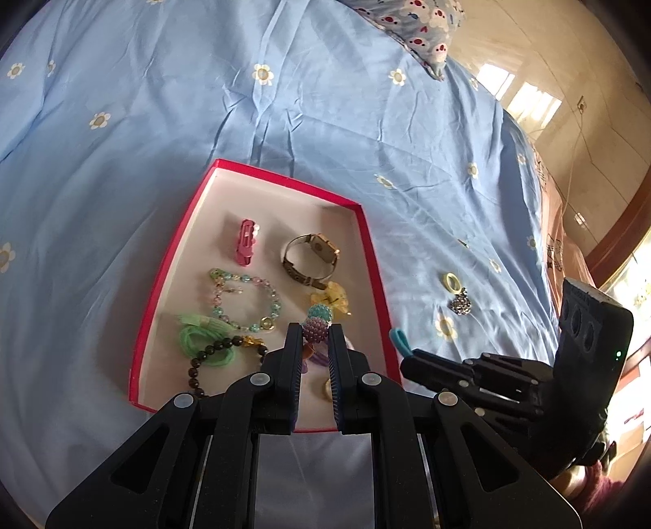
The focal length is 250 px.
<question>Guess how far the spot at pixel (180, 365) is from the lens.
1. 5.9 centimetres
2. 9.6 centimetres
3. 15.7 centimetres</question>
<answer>3. 15.7 centimetres</answer>
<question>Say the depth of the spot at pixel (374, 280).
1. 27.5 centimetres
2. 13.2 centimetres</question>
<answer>1. 27.5 centimetres</answer>
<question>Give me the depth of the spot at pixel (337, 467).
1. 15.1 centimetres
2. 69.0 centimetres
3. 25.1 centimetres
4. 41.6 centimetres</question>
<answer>1. 15.1 centimetres</answer>
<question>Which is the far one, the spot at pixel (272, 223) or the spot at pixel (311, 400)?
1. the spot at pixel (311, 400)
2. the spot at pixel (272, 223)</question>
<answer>2. the spot at pixel (272, 223)</answer>
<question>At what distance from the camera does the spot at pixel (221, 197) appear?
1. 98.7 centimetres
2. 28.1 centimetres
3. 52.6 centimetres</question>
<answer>2. 28.1 centimetres</answer>
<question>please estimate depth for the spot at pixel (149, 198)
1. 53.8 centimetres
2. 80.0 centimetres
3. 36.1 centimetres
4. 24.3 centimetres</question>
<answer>4. 24.3 centimetres</answer>
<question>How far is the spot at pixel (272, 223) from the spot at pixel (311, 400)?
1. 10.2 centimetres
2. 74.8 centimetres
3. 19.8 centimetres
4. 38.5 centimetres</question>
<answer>3. 19.8 centimetres</answer>
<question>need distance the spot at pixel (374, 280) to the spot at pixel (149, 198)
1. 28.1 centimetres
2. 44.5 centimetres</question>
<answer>1. 28.1 centimetres</answer>
